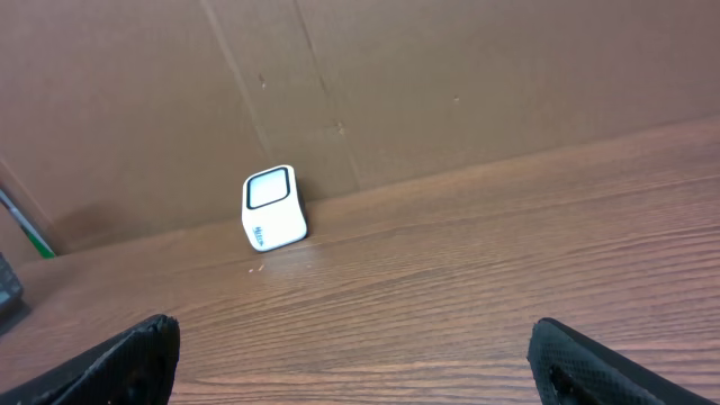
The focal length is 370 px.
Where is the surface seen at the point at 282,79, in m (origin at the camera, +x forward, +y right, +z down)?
(0.591, -0.120, -0.198)

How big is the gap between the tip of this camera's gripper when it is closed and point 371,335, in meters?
0.268

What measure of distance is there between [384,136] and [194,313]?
38.6cm

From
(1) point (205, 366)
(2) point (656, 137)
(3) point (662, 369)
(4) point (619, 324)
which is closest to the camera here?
(3) point (662, 369)

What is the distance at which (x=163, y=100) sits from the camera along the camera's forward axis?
0.648 m

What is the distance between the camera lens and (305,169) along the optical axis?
664 mm

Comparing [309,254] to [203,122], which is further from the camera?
[203,122]

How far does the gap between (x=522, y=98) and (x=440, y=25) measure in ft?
0.538

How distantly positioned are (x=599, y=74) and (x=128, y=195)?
2.900 feet

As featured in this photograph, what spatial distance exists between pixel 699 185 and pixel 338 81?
47.5 centimetres

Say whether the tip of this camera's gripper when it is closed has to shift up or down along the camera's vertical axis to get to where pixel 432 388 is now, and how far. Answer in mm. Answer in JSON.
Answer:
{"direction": "down", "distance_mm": 110}

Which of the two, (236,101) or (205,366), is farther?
(236,101)

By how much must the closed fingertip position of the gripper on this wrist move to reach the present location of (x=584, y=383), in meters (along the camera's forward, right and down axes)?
(-0.022, 0.046, 0.002)

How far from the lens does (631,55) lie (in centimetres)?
49.5

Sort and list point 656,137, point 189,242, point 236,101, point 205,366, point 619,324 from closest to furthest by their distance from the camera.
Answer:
point 619,324 → point 205,366 → point 656,137 → point 236,101 → point 189,242

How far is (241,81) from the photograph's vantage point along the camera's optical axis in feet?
1.987

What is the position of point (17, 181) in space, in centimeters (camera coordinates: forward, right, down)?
(81.3, -76.3, -4.4)

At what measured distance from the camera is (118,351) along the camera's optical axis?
2.86 inches

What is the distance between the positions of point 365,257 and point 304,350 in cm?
14.9

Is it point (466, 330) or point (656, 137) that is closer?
point (466, 330)

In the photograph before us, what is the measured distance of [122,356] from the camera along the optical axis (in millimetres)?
73

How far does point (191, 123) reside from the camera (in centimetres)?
66.0

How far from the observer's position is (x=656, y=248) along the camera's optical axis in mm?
334

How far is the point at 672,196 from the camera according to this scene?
390 millimetres

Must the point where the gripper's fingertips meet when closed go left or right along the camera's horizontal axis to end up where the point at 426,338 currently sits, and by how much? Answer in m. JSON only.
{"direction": "right", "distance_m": 0.063}

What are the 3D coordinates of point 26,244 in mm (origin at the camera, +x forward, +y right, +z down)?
(910, -832, 110)

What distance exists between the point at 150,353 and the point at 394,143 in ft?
1.823
